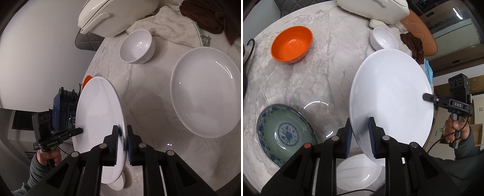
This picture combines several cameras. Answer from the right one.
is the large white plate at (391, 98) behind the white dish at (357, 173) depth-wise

nope

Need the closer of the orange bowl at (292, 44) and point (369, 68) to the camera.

Should be point (369, 68).

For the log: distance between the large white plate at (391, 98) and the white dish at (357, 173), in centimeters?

24.4 cm or so.

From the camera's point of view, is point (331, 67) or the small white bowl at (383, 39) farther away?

The small white bowl at (383, 39) is the farther one.

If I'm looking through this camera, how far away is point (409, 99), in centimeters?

17.5 cm from the camera.

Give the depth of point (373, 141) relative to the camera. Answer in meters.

I'd say 0.076 m.

